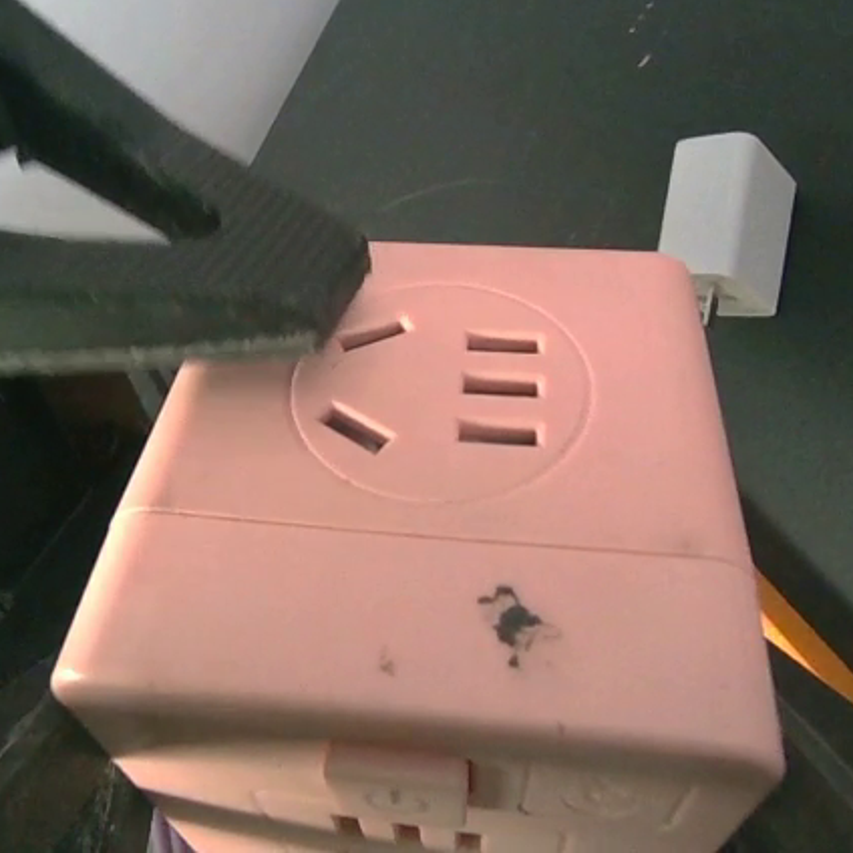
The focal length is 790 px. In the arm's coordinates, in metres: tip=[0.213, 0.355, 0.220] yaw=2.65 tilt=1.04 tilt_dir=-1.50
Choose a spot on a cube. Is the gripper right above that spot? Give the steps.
Cube: pixel (437, 552)
Going straight down, the gripper lands at: (411, 646)
Offset right in the picture: about 0.019 m
Offset up in the picture: about 0.008 m
Picture right, in the arm's axes = (cos(yaw), sin(yaw)) = (cos(2.65), sin(2.65)) = (-0.882, 0.472)
Picture up, in the arm's axes = (-sin(yaw), cos(yaw)) = (-0.472, -0.882)
Move = offset right * picture right + offset up * picture up = 0.019 * (-0.882, 0.472) + 0.008 * (-0.472, -0.882) = (-0.021, 0.002) m
Goal = tip + move = (0.213, 0.355) + (-0.021, 0.002) = (0.192, 0.357) m
Length of the move = sqrt((-0.021)^2 + 0.002^2) = 0.021 m
Lined up (within 0.02 m)? 0.021 >= 0.02, so no
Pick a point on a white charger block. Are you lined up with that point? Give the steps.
White charger block: pixel (731, 224)
Going straight down, the gripper lands at: (411, 646)
Offset right in the picture: about -0.005 m (measured parallel to the ground, though from here the point appears right of the landing spot)
Offset up in the picture: about 0.135 m
Picture right, in the arm's axes = (cos(yaw), sin(yaw)) = (cos(2.65), sin(2.65)) = (-0.882, 0.472)
Picture up, in the arm's axes = (-sin(yaw), cos(yaw)) = (-0.472, -0.882)
Move = offset right * picture right + offset up * picture up = -0.005 * (-0.882, 0.472) + 0.135 * (-0.472, -0.882) = (-0.059, -0.121) m
Goal = tip + move = (0.213, 0.355) + (-0.059, -0.121) = (0.154, 0.234) m
Length of the move = sqrt((-0.059)^2 + (-0.121)^2) = 0.135 m
Lined up (within 0.02 m)? 0.135 >= 0.02, so no
